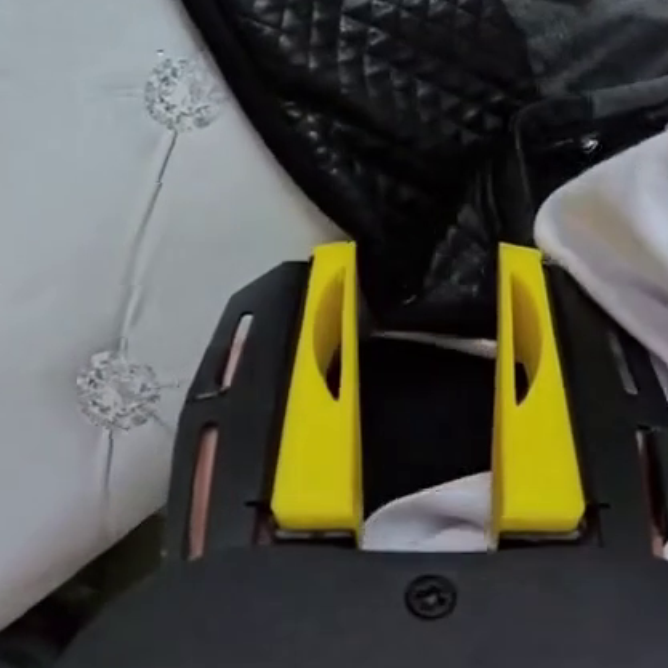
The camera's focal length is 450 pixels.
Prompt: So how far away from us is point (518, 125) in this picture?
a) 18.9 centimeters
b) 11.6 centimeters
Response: a

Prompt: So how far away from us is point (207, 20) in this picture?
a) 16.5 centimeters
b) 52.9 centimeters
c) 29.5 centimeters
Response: a

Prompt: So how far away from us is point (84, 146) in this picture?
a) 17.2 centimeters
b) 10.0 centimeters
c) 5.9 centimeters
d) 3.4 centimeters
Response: a

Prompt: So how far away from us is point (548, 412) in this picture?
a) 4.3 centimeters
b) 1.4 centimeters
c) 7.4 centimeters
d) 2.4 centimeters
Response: c

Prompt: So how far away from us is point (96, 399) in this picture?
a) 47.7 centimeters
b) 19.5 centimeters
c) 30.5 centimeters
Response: b

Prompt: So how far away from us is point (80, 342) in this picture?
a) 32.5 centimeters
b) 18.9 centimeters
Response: b

